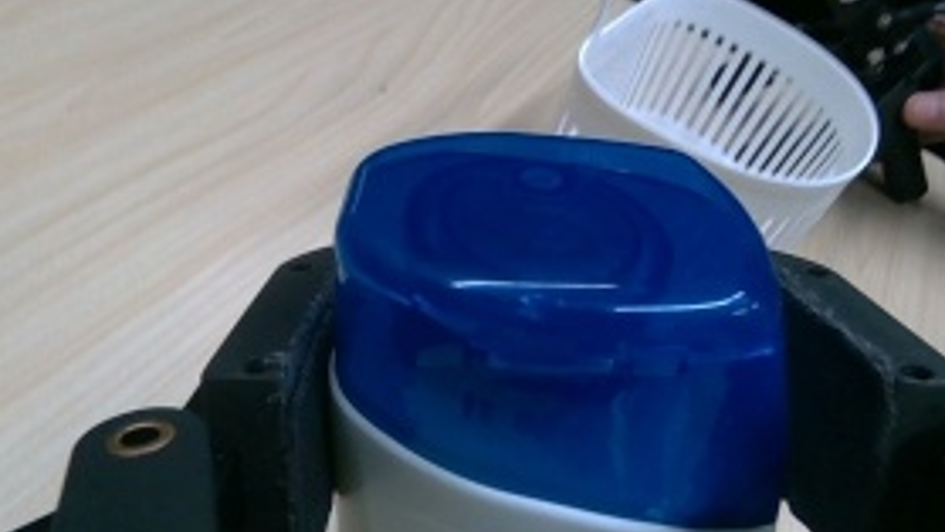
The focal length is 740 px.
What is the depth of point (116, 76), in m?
0.341
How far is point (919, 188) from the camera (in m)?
0.465
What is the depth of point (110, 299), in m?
0.256
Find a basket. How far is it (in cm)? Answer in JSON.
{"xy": [706, 79], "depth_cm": 37.4}
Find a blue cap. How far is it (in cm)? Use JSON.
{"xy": [560, 313], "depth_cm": 7.0}
